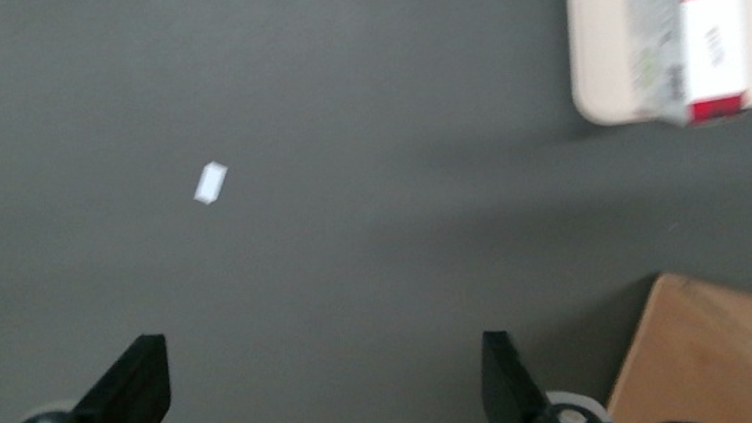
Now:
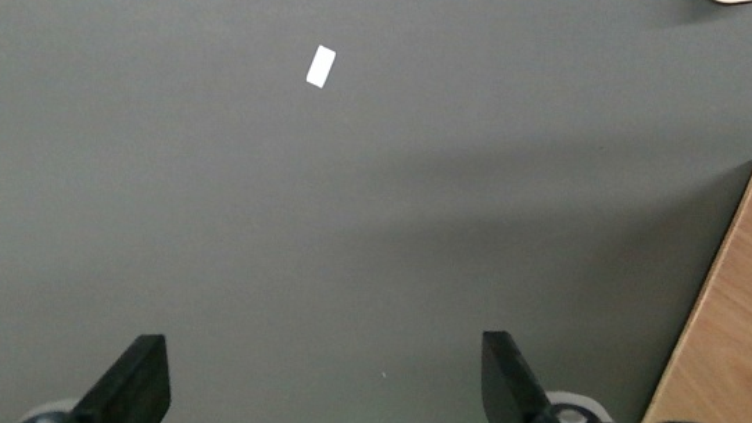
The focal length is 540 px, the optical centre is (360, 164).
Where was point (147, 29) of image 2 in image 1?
[43, 152]
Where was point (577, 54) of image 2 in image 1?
[463, 173]
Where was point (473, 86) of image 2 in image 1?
[361, 204]
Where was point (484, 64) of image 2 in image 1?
[370, 183]
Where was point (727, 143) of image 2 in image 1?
[624, 258]
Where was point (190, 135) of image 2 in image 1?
[89, 250]
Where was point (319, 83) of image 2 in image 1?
[210, 202]
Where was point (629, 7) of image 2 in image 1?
[511, 127]
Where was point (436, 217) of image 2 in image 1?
[333, 329]
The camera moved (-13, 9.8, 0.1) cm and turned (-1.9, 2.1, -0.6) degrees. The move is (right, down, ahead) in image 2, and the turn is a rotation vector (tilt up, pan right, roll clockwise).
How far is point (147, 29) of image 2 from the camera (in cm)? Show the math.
In image 1: (43, 152)
Lens distortion: small
Corrected for the turn = (43, 152) rotated by (1.9, -2.1, 0.6) degrees = (16, 130)
Parallax in x = 16 − 147 = -131 px
Pixels from centre = 16 − 360 = -344 px
Depth = (focal length × move right − pixels from centre × move ahead) ÷ parallax = (540 × (-13) − (-344) × 0.1) ÷ (-131) = (-7020 − (-34.4)) ÷ (-131) = -6985.6 ÷ (-131) = 53.3 cm
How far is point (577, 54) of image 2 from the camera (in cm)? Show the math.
In image 1: (463, 173)
Lens distortion: small
Corrected for the turn = (463, 173) rotated by (1.9, -2.1, 0.6) degrees = (443, 156)
Parallax in x = 443 − 577 = -134 px
Pixels from centre = 443 − 360 = 83 px
Depth = (focal length × move right − pixels from centre × move ahead) ÷ parallax = (540 × (-13) − 83 × 0.1) ÷ (-134) = (-7020 − 8.3) ÷ (-134) = -7028.3 ÷ (-134) = 52.5 cm
